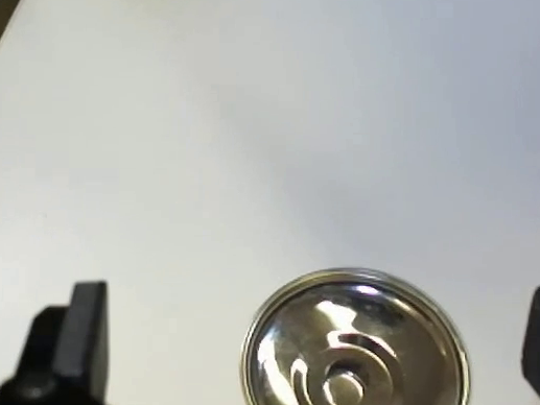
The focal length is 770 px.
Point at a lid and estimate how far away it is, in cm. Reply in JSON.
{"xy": [357, 379], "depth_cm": 33.0}
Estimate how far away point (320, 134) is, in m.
0.319
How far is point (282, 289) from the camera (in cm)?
33.6
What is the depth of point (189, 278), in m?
0.350
